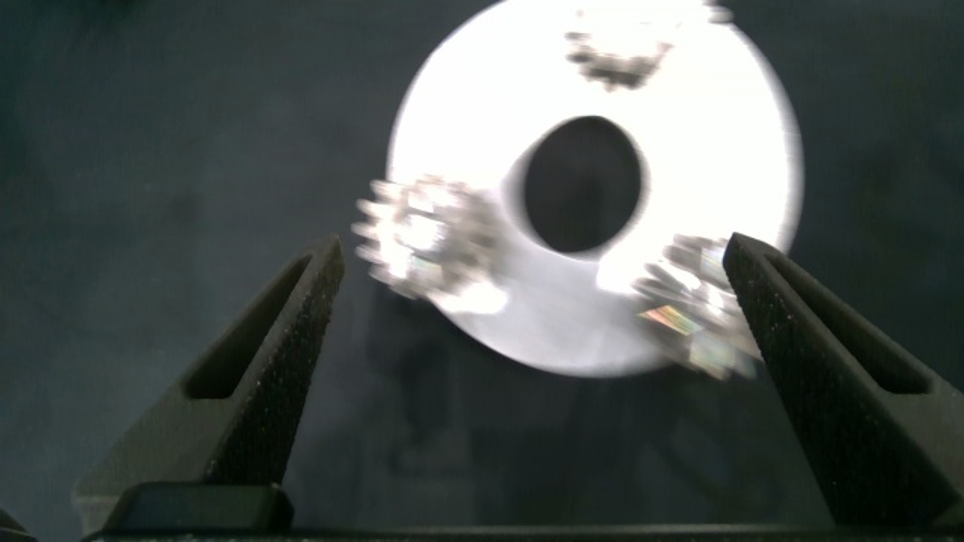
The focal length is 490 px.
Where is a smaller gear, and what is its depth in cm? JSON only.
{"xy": [427, 231], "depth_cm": 15.4}
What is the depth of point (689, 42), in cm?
15.9
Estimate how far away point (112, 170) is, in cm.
20.0
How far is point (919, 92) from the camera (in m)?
0.161
